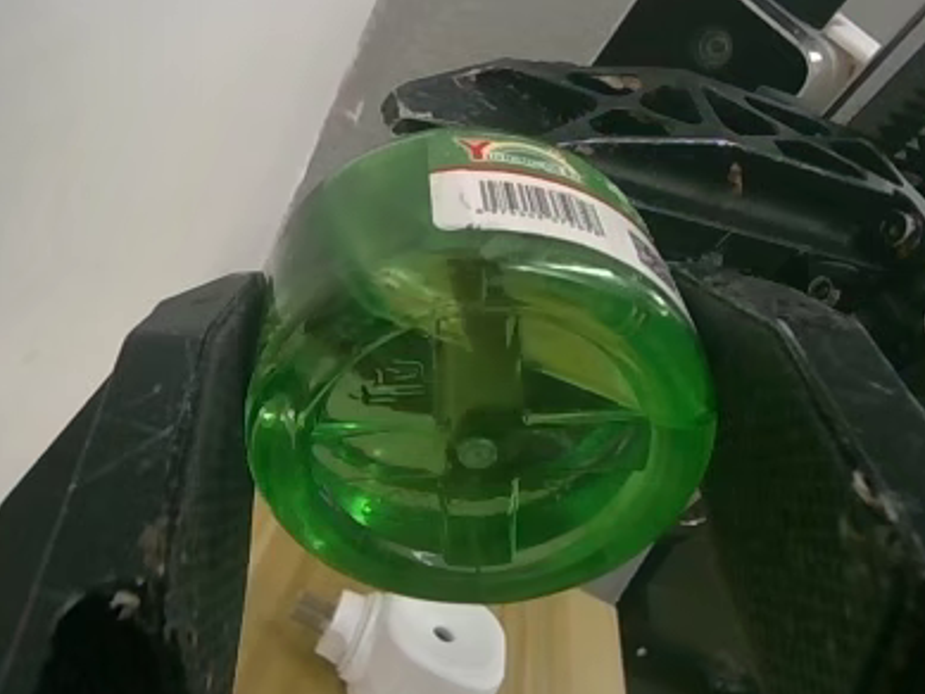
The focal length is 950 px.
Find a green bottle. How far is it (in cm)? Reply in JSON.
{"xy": [481, 417], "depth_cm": 8.6}
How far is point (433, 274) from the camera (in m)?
0.08
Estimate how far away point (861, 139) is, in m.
0.14
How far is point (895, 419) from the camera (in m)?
0.07
